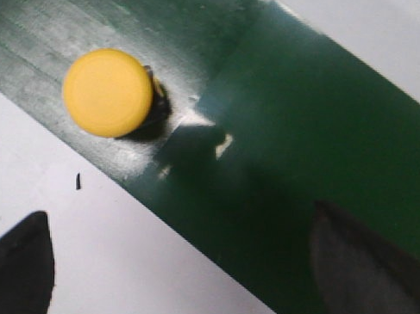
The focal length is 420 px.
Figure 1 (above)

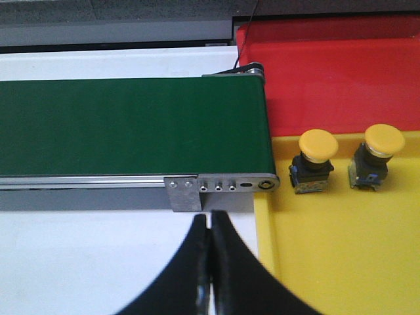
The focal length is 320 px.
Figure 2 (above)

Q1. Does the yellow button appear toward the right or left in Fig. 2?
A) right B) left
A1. A

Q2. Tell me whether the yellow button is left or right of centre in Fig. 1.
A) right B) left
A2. B

